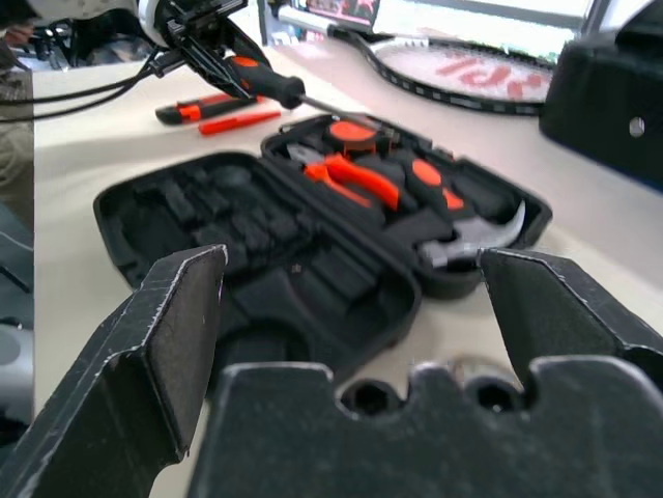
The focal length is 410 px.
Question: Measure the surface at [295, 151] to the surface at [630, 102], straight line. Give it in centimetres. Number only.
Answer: 32.2

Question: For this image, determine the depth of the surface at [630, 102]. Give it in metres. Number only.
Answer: 0.385

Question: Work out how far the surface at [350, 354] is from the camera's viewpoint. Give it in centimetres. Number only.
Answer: 23.1

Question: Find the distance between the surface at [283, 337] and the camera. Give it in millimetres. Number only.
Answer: 234

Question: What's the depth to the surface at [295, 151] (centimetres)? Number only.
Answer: 37.7

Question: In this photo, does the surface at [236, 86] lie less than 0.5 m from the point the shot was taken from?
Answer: Yep.

